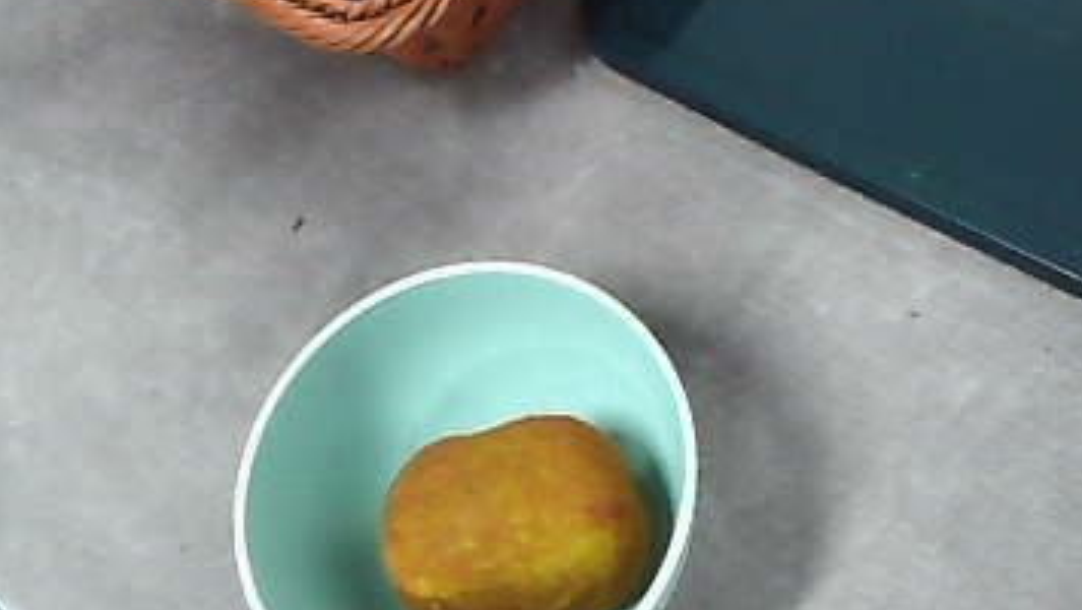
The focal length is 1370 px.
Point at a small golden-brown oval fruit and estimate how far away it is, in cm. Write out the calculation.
Position in the image: (519, 526)
Edges: (385, 566), (648, 498)
Span in pixels = √((648 - 385)² + (566 - 498)²) = 272 px
True span ≈ 6.8 cm
Depth = focal length × true span / span in pixels = 1370 × 6.8 / 272 = 34.2 cm
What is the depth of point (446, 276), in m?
0.36
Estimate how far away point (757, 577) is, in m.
0.36
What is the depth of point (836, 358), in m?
0.37
